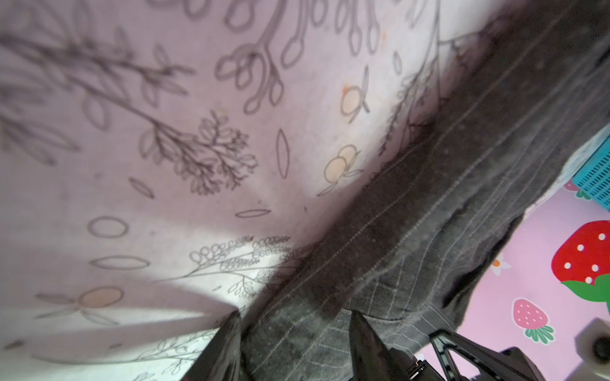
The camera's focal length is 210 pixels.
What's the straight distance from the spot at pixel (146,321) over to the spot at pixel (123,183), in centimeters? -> 4.9
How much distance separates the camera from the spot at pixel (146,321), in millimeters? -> 68
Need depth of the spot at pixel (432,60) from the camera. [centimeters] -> 6.1
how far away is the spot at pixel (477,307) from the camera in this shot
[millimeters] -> 615
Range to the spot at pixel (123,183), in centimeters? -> 4.2
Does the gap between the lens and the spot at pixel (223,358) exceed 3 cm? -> Yes.
